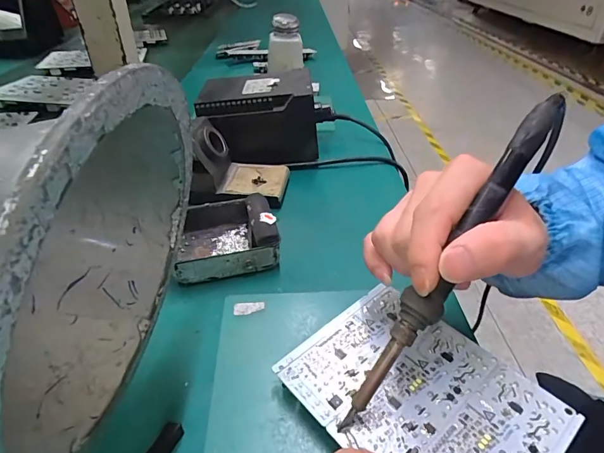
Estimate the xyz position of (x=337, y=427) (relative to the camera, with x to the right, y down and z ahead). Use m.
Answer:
(0.019, 0.107, 0.210)

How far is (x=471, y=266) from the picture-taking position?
0.621 ft

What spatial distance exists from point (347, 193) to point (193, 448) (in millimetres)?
323

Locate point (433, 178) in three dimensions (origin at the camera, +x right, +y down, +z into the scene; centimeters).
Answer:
(7.8, -2.9, 23.3)

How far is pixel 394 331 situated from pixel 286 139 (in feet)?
1.17

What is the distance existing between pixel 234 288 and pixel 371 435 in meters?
0.16

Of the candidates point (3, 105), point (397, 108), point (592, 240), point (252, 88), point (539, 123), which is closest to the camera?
point (539, 123)

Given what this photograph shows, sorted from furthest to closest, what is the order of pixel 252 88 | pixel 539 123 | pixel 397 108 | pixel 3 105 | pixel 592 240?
pixel 397 108
pixel 3 105
pixel 252 88
pixel 592 240
pixel 539 123

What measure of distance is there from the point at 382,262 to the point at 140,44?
1026 millimetres

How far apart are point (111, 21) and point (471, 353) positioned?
43.9 centimetres

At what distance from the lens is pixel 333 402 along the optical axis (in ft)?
0.72

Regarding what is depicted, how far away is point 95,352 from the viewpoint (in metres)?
0.21

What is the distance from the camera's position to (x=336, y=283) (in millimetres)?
324

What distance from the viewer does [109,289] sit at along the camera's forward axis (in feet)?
0.76

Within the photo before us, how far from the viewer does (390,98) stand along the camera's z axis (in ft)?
8.82

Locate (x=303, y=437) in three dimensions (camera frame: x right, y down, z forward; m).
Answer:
(0.001, 0.119, 0.221)

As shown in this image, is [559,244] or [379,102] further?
[379,102]

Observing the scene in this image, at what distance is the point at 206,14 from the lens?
135.2cm

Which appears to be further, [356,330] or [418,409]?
[356,330]

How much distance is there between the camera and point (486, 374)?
0.752 ft

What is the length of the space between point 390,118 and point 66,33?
1.87 metres

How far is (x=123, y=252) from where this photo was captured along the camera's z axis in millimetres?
235

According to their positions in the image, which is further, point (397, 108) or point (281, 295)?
point (397, 108)
